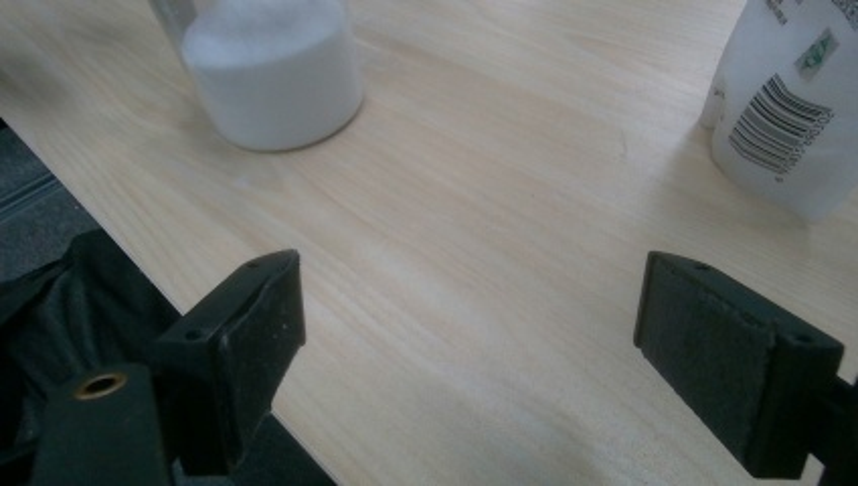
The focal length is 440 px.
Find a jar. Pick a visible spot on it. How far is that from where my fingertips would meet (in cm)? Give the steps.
Where the fingertips would meet: at (463, 268), depth ≈ 11.2 cm
Jar: at (272, 69), depth ≈ 18.4 cm
Forward = object depth − fingertip depth = 18.4 − 11.2 = 7.2 cm
Right of the fingertips ≈ -7.4 cm
Down from the fingertips ≈ -7.9 cm
Distance = √(forward² + right² + down²) = √(7.2² + (-7.4)² + (-7.9)²) = 13.0 cm
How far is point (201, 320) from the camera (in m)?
0.067
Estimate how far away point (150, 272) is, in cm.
17.7
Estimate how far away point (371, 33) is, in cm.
28.8
